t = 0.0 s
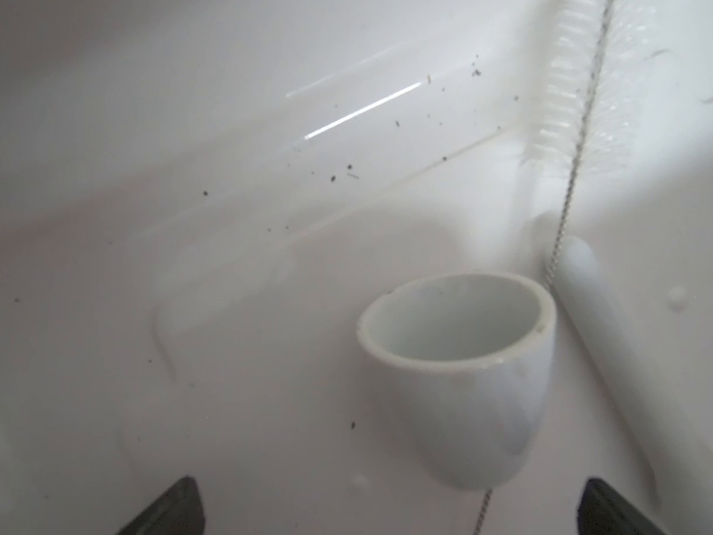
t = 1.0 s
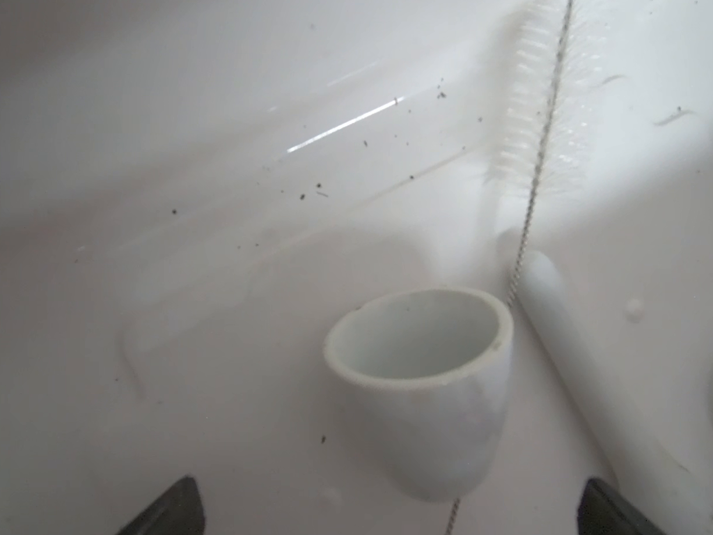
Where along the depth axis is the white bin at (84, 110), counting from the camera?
around 95 millimeters
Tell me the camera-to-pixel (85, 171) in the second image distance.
around 96 millimeters
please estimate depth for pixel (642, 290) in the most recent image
around 116 millimeters
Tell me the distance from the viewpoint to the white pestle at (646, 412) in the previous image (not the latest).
around 109 millimeters
